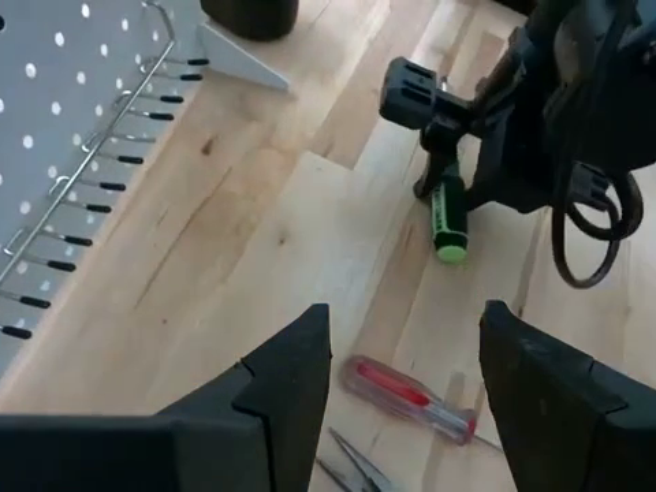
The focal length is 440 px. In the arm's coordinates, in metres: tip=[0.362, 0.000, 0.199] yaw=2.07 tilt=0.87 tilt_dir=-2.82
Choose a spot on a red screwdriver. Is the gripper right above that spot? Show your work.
Red screwdriver: at (405, 397)
Spot straight below the gripper: (318, 431)
Error right in the image ~ 0.053 m
Error up in the image ~ 0.019 m
Image right, in the arm's axes = (cos(yaw), sin(yaw)) = (cos(2.07), sin(2.07)) = (-0.479, 0.878)
Image up, in the arm's axes = (-sin(yaw), cos(yaw)) = (-0.878, -0.479)
Move = error right * image right + error up * image up = 0.053 * (-0.479, 0.878) + 0.019 * (-0.878, -0.479) = (-0.042, 0.037) m
New position = tip + move = (0.362, 0.000) + (-0.042, 0.037) = (0.320, 0.037) m
Length of the move = sqrt((-0.042)**2 + 0.037**2) = 0.056 m
Lined up (within 0.02 m)? 0.056 >= 0.02, so no
